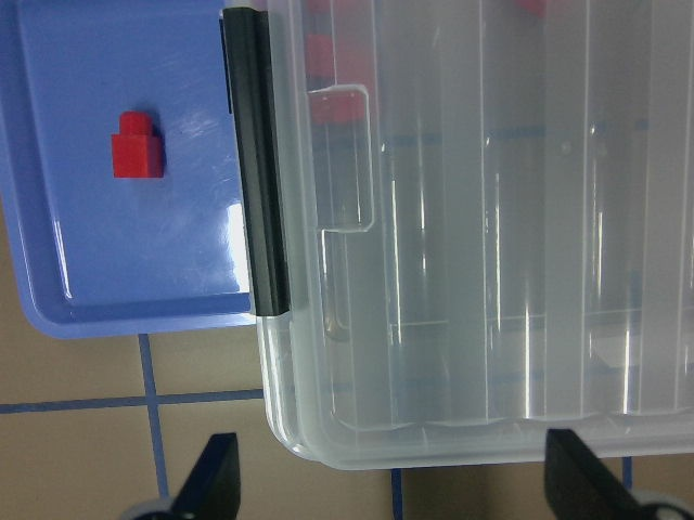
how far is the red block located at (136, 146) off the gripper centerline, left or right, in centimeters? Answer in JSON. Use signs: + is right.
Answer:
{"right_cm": -19.6}
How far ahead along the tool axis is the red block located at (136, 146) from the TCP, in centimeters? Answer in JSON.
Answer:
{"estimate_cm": 28.1}
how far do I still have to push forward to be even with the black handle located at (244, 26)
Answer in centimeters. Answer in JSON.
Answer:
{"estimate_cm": 13.4}
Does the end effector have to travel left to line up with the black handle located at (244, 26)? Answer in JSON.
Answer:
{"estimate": true}
